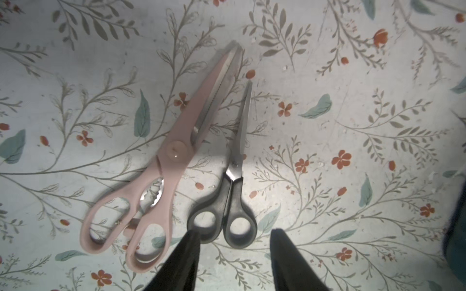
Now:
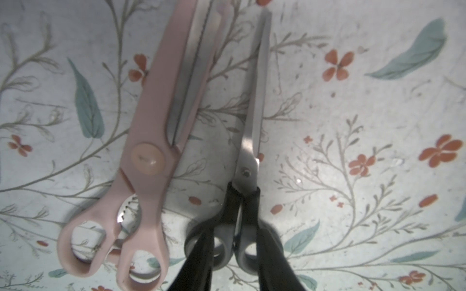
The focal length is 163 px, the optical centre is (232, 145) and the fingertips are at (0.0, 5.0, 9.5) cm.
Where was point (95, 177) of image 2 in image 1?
[132, 165]
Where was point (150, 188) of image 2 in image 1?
[173, 171]
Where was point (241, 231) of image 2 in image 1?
[229, 210]
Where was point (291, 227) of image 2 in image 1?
[263, 209]
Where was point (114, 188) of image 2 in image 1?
[147, 171]
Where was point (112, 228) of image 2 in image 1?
[135, 204]
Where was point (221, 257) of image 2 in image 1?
[212, 234]
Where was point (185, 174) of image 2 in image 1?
[195, 165]
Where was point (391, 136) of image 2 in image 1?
[315, 148]
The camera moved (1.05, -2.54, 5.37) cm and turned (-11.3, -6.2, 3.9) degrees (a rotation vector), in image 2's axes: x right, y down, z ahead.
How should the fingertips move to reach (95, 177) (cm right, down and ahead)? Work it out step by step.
Same point in image 1: (132, 165)
Lens distortion: small
Corrected for the turn = (132, 165) rotated by (11.3, 6.2, -3.9) degrees = (156, 138)
Disparity in x = 156 - 95 = 61 px
Pixels from centre = 156 - 232 = -76 px
Depth = (focal length * move right - pixels from centre * move ahead) / disparity = (163 * 1.05 - (-76) * 5.37) / 61 = (171.15 - (-408.12)) / 61 = 579.27 / 61 = 9.5 cm
Right of the camera = (x - centre x) * depth / focal length = (95 - 232) * 9.5 / 163 = -8.0 cm
Down from the camera = (y - centre y) * depth / focal length = (177 - 145) * 9.5 / 163 = 1.9 cm
From the fingertips = (right, down, depth) - fingertips = (-8.0, 1.9, 9.5) - (0.0, 5.0, 9.5) = (-8.0, -3.1, 0.0) cm
If I closed now, would that point be between the fingertips? no
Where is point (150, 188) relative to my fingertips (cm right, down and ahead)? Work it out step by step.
Same point in image 1: (173, 171)
Lens distortion: small
Corrected for the turn = (173, 171) rotated by (11.3, 6.2, -3.9) degrees = (194, 142)
Disparity in y = 142 - 188 = -46 px
Pixels from centre = 142 - 145 = -3 px
Depth = (focal length * move down - pixels from centre * move ahead) / disparity = (163 * (-2.54) - (-3) * 5.37) / (-46) = (-414.02 - (-16.11)) / (-46) = -397.91 / (-46) = 8.7 cm
Right of the camera ~ -4.4 cm
Down from the camera ~ 2.1 cm
From the fingertips = (right, down, depth) - fingertips = (-4.4, 2.1, 8.7) - (0.0, 5.0, 9.5) = (-4.4, -2.9, -0.8) cm
If I closed now, would that point be between the fingertips? no
